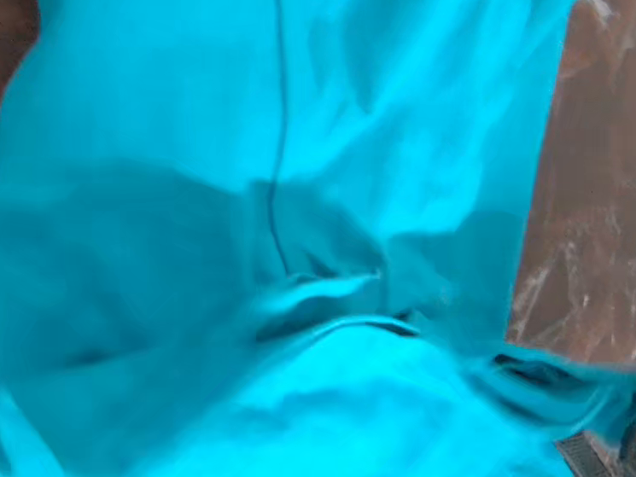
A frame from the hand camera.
More than 0.2 metres between the camera and the spot at 41,370? Answer: no
Of the spot at 493,105 and the spot at 10,433, is the latter farther from the camera? Answer: no
Quick one: depth of the spot at 269,204, in m? A rough figure will do. Tell me briefly. Answer: Maybe 0.16 metres.
How far away from the viewer does the spot at 19,321 sit, in m? A rough figure will do. Tell me briefly. Answer: 0.12 metres.
Distance of the spot at 443,290 from the lens, in m? A rough figure will do. Tell me briefly. Answer: Looks like 0.22 metres.
Give me the range from the camera to the spot at 271,259. I need it in m. A rough figure will do. Tell me briefly. Answer: Depth: 0.16 metres.
Estimate the true distance between the spot at 271,259 and the spot at 10,433. I need it in m. A rough figure will do. Tell me briefly. Answer: About 0.08 metres, straight-line.
